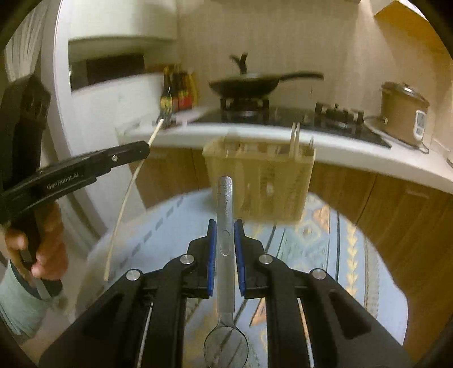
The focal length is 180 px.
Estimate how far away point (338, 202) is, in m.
0.457
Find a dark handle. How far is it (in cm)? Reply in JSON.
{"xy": [299, 74], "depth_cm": 48.0}
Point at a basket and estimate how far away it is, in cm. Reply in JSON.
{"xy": [269, 173], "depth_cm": 26.5}
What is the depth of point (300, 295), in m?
0.065
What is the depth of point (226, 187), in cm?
13.7
